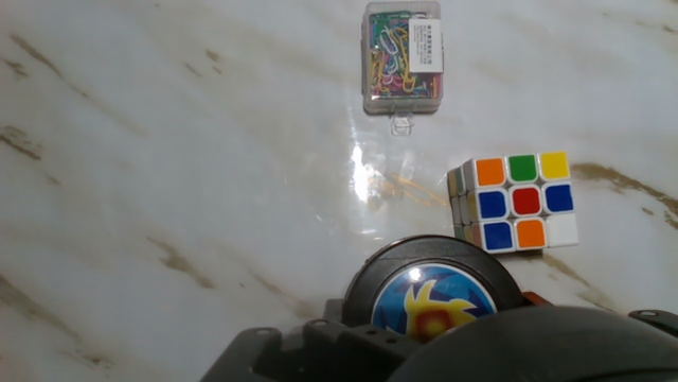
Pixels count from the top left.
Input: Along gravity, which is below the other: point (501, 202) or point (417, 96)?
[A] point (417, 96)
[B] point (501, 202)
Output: A
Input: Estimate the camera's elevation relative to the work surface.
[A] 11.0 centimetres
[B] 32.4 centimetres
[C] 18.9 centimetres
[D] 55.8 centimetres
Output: B
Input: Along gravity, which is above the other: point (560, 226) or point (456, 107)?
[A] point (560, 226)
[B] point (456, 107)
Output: A
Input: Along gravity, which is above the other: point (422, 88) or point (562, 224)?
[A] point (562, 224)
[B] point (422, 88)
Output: A
